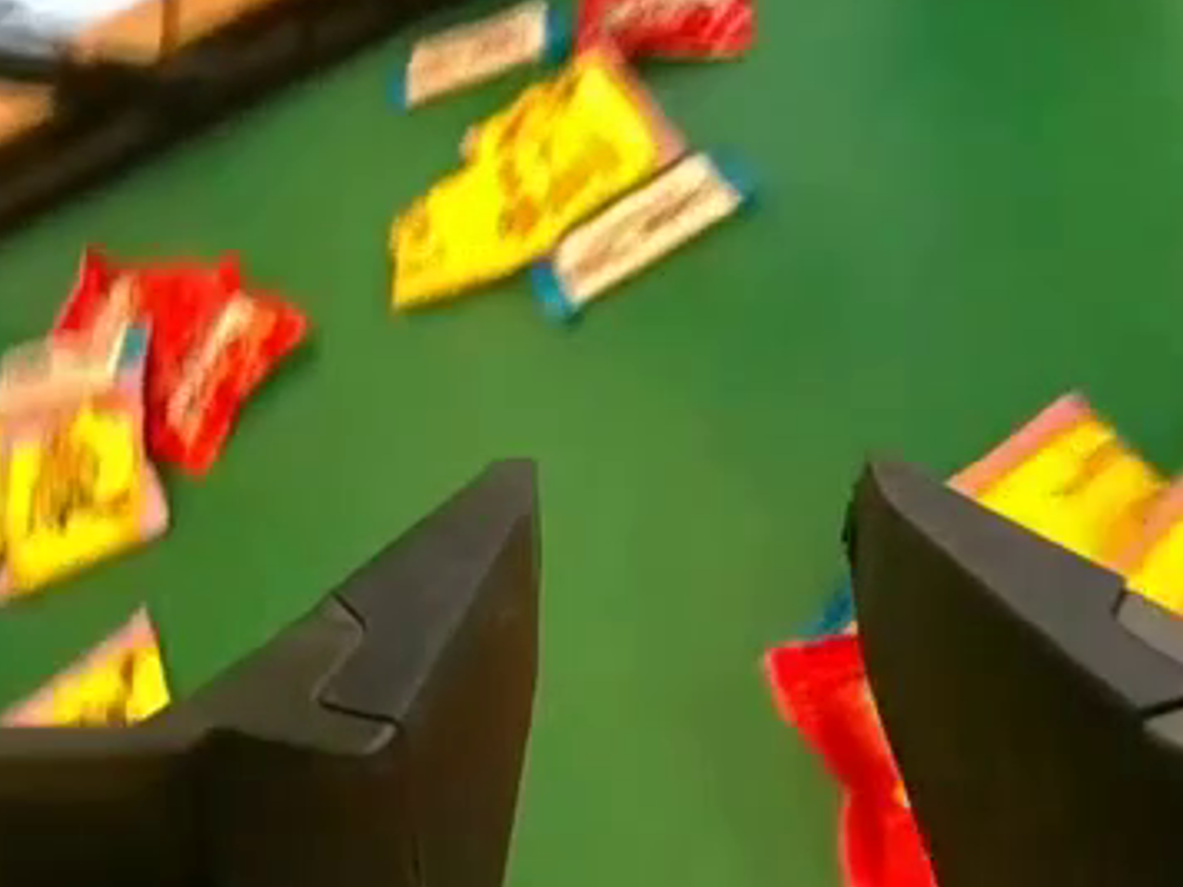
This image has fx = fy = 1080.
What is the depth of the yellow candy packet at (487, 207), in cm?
46.7
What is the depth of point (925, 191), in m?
0.398
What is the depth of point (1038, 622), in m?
0.070
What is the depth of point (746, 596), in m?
0.336
